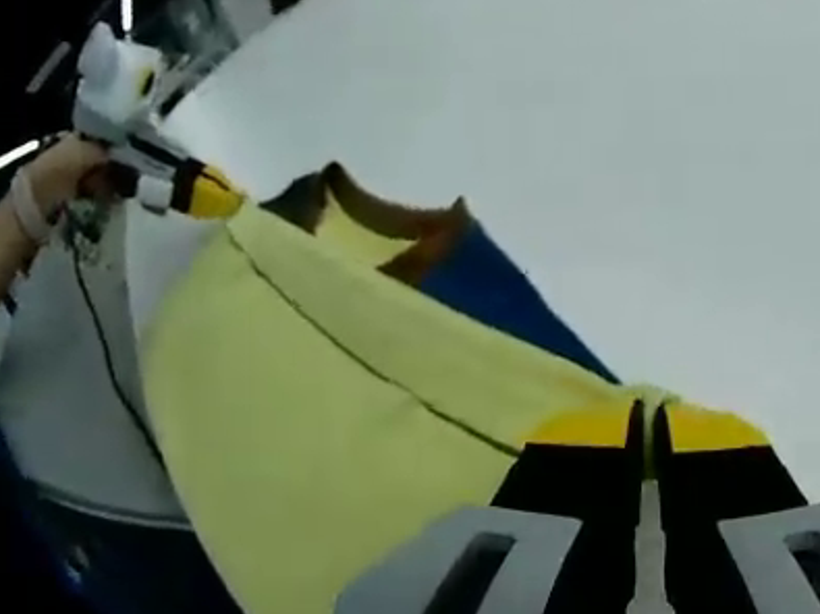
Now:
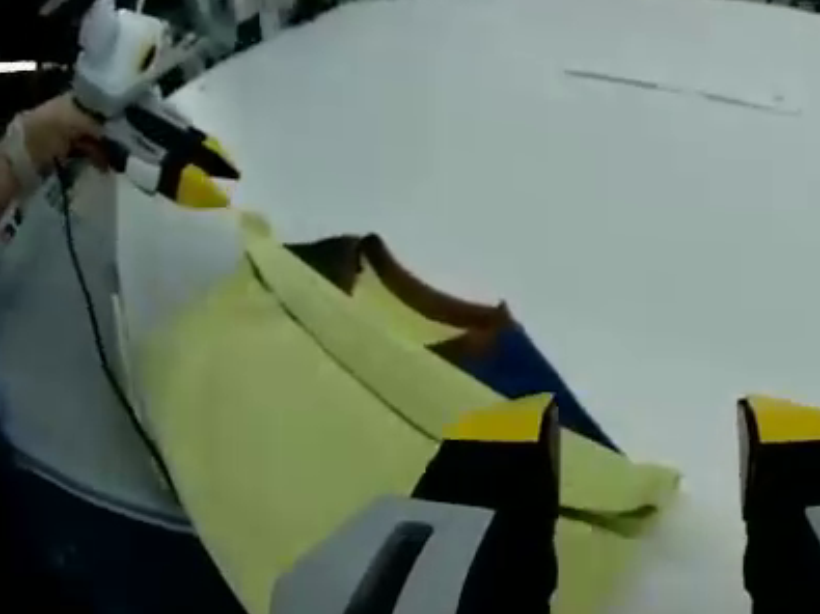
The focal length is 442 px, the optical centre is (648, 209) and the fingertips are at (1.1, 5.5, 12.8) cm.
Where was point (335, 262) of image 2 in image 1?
[301, 204]
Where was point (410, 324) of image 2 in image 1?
[365, 248]
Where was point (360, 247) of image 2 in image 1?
[323, 180]
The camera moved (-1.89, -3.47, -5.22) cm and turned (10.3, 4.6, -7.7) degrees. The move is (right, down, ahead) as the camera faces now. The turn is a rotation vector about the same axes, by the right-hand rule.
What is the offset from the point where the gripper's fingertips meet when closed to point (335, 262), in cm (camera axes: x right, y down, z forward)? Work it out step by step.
Same point in image 1: (301, 204)
Lens distortion: too large to triangulate
Depth by eye ≈ 25.0 cm
Right of the camera ≈ -21.9 cm
Down from the camera ≈ 3.7 cm
From the fingertips = (right, down, depth) - fingertips = (-21.9, 3.7, 25.0) - (1.1, 5.5, 12.8) = (-23.0, -1.8, 12.2) cm
Is that point where the fingertips would close? no
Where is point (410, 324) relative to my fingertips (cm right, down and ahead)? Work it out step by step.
Same point in image 1: (365, 248)
Lens distortion: too large to triangulate
Depth by eye ≈ 21.7 cm
Right of the camera ≈ -13.5 cm
Down from the camera ≈ 6.5 cm
From the fingertips = (right, down, depth) - fingertips = (-13.5, 6.5, 21.7) - (1.1, 5.5, 12.8) = (-14.6, 1.0, 8.9) cm
Is that point where the fingertips would close? no
